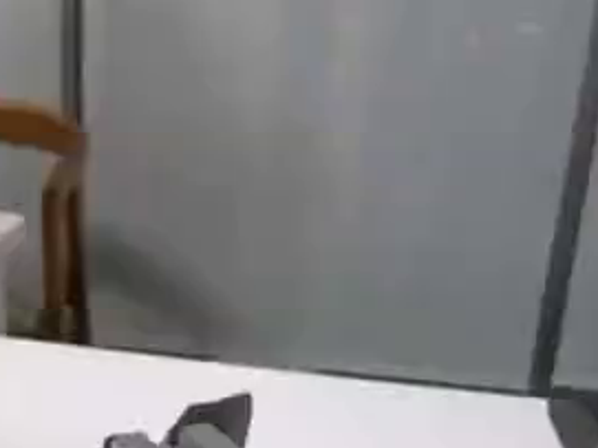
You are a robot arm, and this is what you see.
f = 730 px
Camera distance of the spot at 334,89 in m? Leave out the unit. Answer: 1.75
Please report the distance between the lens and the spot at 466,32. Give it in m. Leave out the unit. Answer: 1.68
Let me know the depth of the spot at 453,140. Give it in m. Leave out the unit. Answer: 1.75
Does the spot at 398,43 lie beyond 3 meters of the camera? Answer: no
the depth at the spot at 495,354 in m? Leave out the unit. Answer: 1.90
